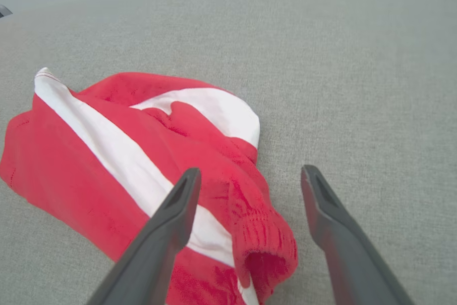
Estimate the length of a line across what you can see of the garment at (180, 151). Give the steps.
Real size ~ 15.6 cm
Opposite edges: (106, 253), (225, 90)
Apparent size = sqrt((225 - 106)**2 + (253 - 90)**2) = 202 px
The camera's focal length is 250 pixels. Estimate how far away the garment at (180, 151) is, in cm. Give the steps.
Distance = focal length * real size / apparent size = 250 * 15.6 / 202 = 19.3 cm
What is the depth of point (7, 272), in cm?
21.1
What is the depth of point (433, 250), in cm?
15.3
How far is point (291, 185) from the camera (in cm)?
18.7
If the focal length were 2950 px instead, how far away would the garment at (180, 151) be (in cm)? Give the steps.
Distance = focal length * real size / apparent size = 2950 * 15.6 / 202 = 227.8 cm
